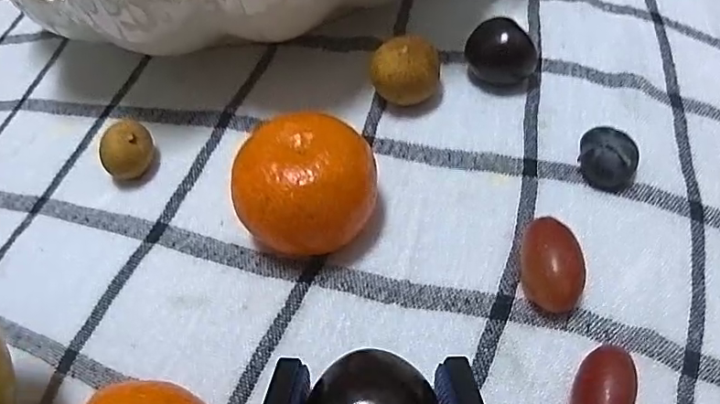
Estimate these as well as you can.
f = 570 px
[request] To drag the blueberry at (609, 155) away from the small brown fruit at (406, 64), should I pull it leftward in the picture?
[1] no [2] yes
[reply] [1] no
[request] If the photo were flipped upside down, which of the blueberry or the small brown fruit at (406, 64) would end up nearer the top edge?
[1] the small brown fruit [2] the blueberry
[reply] [2] the blueberry
[request] Looking at this photo directly, which side of the picture is the blueberry on, right or left?
[1] right [2] left
[reply] [1] right
[request] If you convert top-origin pixel y to y-up coordinates using y' = height - y, which has the larger y', the small brown fruit at (406, 64) or the blueberry?
[1] the blueberry [2] the small brown fruit
[reply] [2] the small brown fruit
